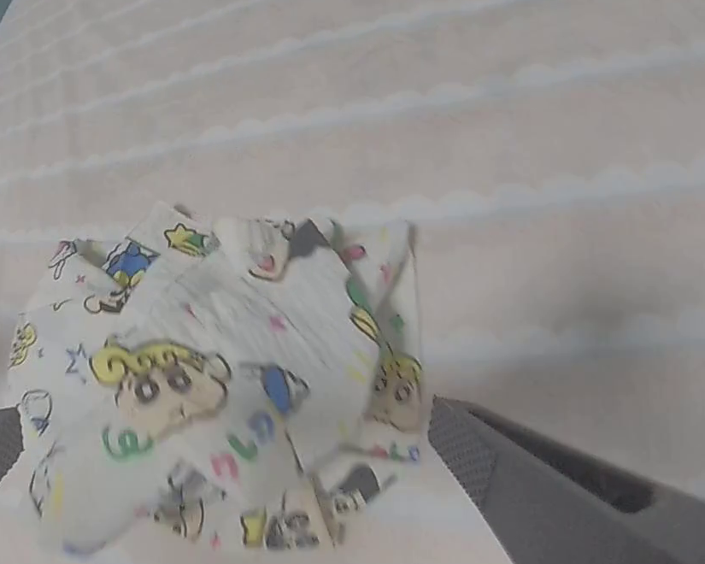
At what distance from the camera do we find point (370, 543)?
22.1 centimetres

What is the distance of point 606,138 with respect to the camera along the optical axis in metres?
0.243

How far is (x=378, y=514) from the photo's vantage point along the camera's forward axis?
0.736 ft

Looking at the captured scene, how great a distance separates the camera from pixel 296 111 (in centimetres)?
30.6

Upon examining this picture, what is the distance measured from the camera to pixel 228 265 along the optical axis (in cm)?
19.6

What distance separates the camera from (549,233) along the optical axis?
24.1 cm

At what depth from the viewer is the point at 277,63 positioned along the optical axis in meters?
0.325

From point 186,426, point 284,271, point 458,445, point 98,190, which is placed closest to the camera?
point 458,445

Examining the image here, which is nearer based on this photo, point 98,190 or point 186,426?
point 186,426

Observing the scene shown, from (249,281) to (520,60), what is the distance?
22.5cm

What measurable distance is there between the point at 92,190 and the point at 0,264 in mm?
140

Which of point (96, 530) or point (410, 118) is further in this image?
point (410, 118)

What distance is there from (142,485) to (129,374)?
0.045 m

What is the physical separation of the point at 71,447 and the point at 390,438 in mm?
149

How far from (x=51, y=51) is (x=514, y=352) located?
2.104 feet

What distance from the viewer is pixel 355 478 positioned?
8.63 inches

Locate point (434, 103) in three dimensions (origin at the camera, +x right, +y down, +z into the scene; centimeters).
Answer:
(5.7, -11.2, 27.8)

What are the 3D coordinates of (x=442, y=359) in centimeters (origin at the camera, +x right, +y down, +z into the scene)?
(4.7, 4.0, 23.9)

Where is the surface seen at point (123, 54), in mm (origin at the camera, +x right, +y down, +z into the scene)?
(-242, -247, 394)

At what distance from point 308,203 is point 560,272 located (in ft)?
0.502

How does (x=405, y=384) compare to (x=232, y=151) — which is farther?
(x=232, y=151)

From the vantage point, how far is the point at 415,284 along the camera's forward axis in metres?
0.253

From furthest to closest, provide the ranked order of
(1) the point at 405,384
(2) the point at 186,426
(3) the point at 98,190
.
1. (3) the point at 98,190
2. (1) the point at 405,384
3. (2) the point at 186,426
